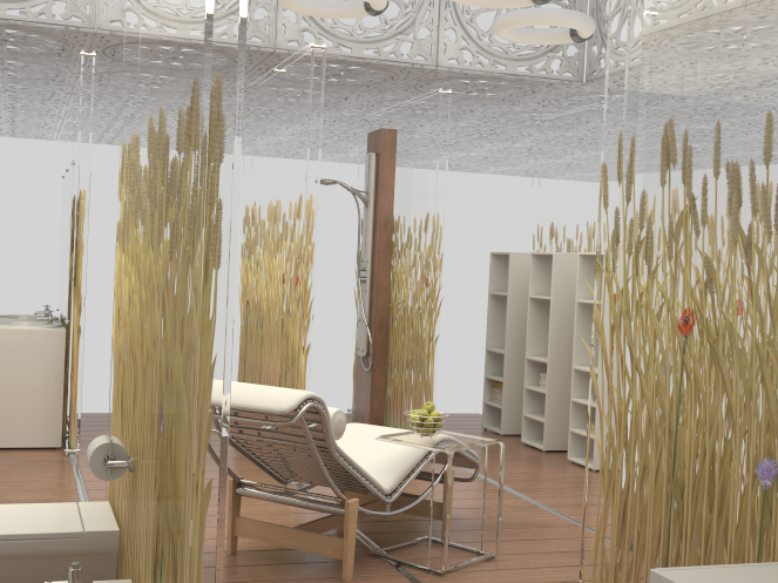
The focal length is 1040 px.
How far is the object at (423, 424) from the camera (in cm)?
471.0
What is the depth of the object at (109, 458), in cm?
314.0
